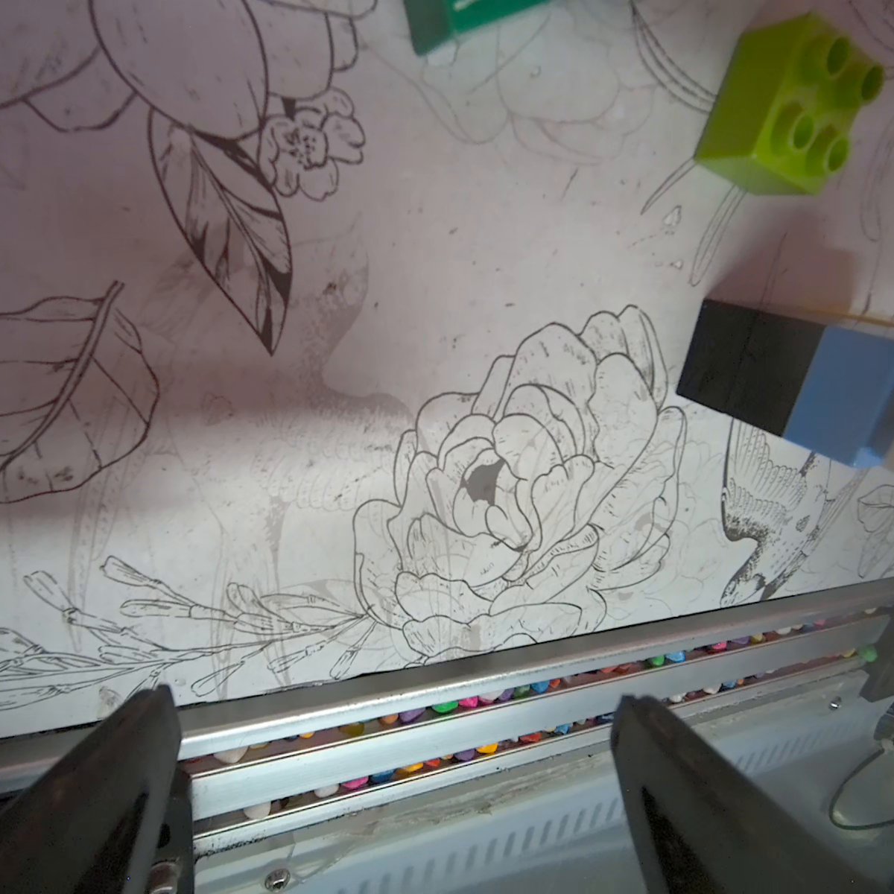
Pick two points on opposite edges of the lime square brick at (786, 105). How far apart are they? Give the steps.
True size ≈ 3.6 cm
Endpoints: (725, 75), (849, 136)
Apparent size = √((849 − 725)² + (136 − 75)²) = 138 px
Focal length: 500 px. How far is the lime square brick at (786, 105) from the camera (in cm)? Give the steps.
Distance = focal length × true size ÷ apparent size = 500 × 3.6 ÷ 138 = 13.0 cm
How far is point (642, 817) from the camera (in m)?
0.086
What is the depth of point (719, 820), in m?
0.073
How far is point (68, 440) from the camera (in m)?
0.120
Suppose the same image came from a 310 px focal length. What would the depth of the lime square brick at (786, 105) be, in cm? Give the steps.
Distance = focal length × true size ÷ apparent size = 310 × 3.6 ÷ 138 = 8.1 cm
